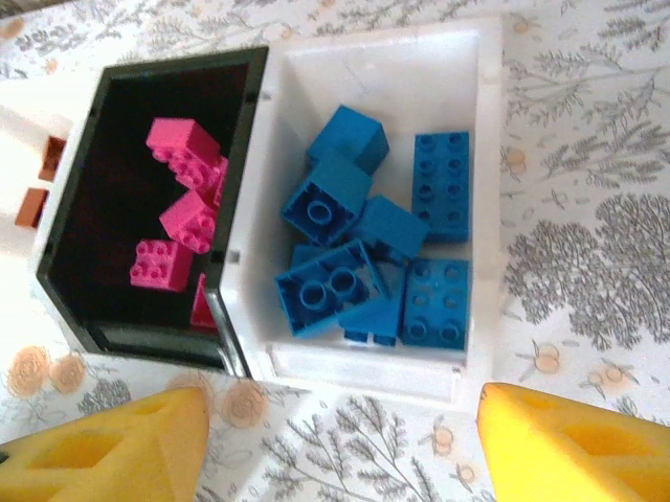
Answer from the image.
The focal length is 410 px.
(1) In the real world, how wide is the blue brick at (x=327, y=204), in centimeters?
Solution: 5cm
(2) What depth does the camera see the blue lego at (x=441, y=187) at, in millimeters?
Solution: 231mm
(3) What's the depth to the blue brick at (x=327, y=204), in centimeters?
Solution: 21cm
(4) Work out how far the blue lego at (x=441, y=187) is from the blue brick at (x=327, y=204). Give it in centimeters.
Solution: 7cm
